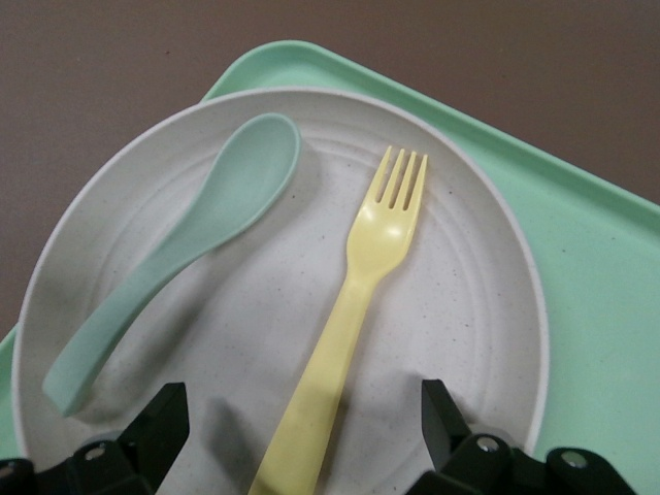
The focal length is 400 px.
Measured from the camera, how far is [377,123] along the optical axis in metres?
0.164

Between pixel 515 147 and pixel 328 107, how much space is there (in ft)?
0.262

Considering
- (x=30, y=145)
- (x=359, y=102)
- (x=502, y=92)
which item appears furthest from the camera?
(x=30, y=145)

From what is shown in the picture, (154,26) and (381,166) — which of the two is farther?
(154,26)

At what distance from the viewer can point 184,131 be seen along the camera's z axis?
0.555 feet

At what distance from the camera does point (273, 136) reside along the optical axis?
0.168m

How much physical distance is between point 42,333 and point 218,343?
0.215 ft

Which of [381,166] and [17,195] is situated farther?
[17,195]

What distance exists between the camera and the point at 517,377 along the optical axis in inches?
5.43

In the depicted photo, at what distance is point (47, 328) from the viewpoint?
153mm

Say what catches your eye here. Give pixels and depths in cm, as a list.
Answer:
- tray (608, 309): 15.8 cm
- plate (278, 298): 17.0 cm
- fork (351, 320): 15.8 cm
- spoon (186, 249): 15.5 cm

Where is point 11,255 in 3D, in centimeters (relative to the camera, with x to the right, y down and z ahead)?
(-16.3, 0.3, 20.1)

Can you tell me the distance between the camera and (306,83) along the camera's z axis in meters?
0.199

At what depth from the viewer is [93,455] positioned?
0.104 m

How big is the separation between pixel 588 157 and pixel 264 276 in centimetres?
15.5

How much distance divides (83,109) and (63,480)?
200 mm

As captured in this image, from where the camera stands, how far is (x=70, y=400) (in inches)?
5.50

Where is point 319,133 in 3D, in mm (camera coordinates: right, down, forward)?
(-6, -50, 174)
